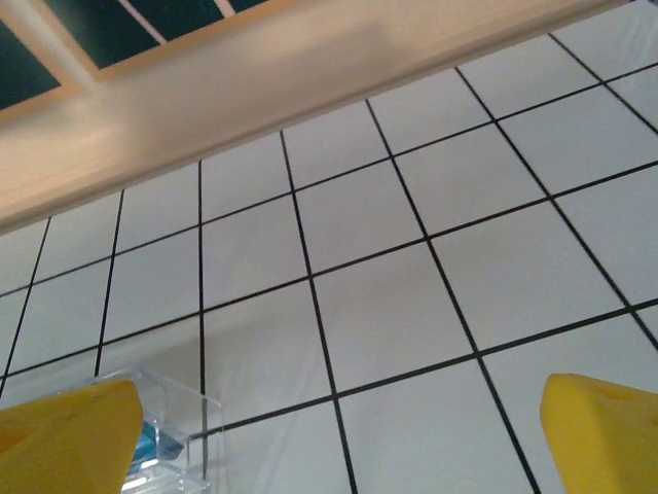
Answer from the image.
Query: Has pixel (205,177) got more than 20 cm of space between it and the camera?
A) No
B) Yes
Result: B)
Query: Can you see whether pixel (402,412) or pixel (205,113) is farther from the camera?
A) pixel (402,412)
B) pixel (205,113)
Result: B)
Query: How much farther into the scene does pixel (593,107) lie than pixel (556,303)?
A) 2.1 cm
B) 4.1 cm
C) 8.0 cm
D) 15.5 cm
Result: C)
Query: How far away from the viewer does pixel (122,214) sit?
A) 44.9 cm
B) 118.2 cm
C) 72.8 cm
Result: A)
Query: From the camera, how far is pixel (143,216)?
A) 10.9 cm
B) 43.6 cm
C) 21.8 cm
Result: B)
Query: How much distance lies between pixel (205,177) and pixel (122,214), point to point?
A) 10.2 cm
B) 5.4 cm
Result: A)
